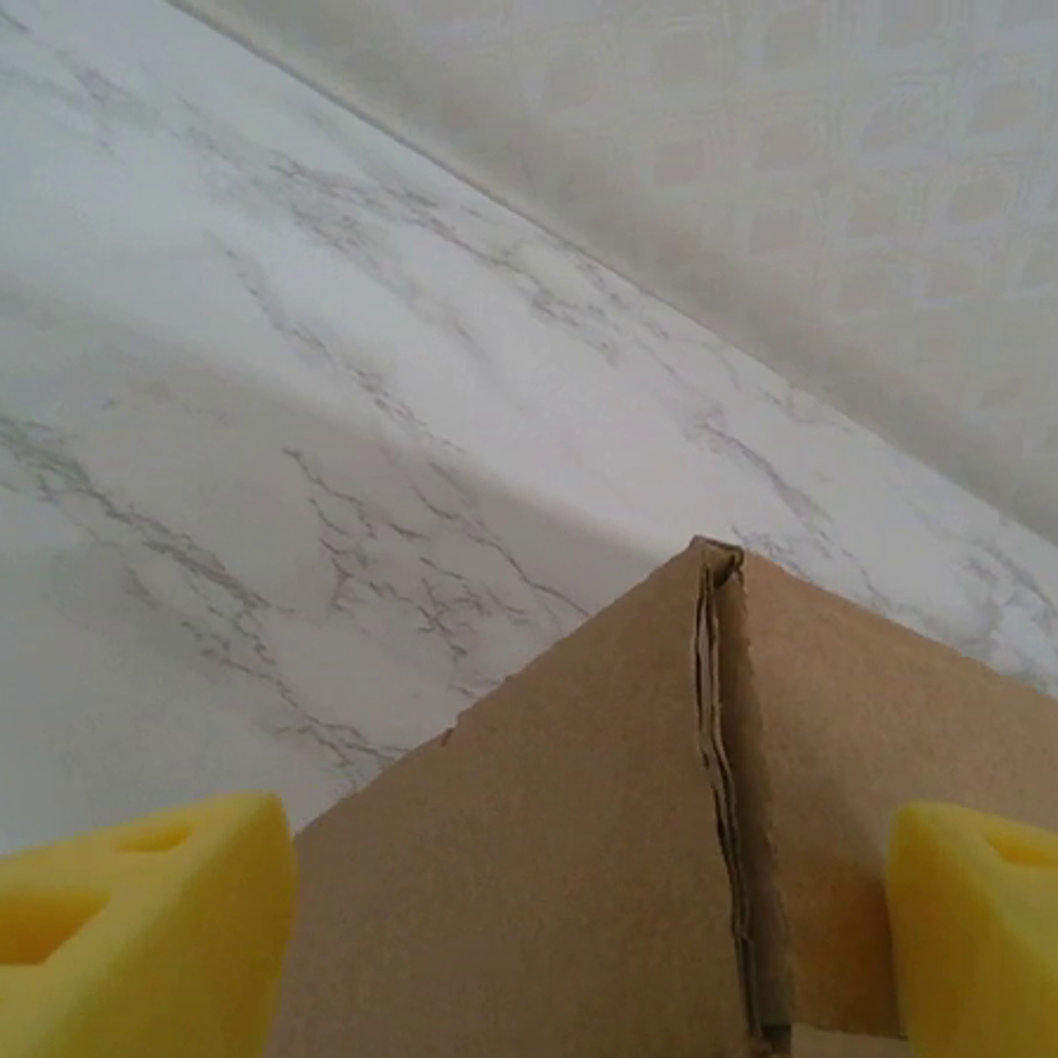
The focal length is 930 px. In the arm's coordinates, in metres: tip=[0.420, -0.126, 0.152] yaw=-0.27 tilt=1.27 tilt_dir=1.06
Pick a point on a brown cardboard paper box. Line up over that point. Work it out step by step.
Brown cardboard paper box: at (596, 898)
Spot straight below the gripper: (440, 919)
Gap right in the image ≈ 0.005 m
Gap up in the image ≈ -0.003 m
Image right, in the arm's axes = (cos(yaw), sin(yaw)) = (cos(-0.27), sin(-0.27)) = (0.964, -0.267)
Image up, in the arm's axes = (-sin(yaw), cos(yaw)) = (0.267, 0.964)
Move = gap right · image right + gap up · image up = 0.005 · (0.964, -0.267) + (-0.003) · (0.267, 0.964) = (0.004, -0.004) m
Target = tip + move = (0.420, -0.126) + (0.004, -0.004) = (0.424, -0.130) m
Length of the move = √(0.004² + (-0.004)²) = 0.006 m
Lined up before moving (within 0.02 m)? 0.006 < 0.02, so yes
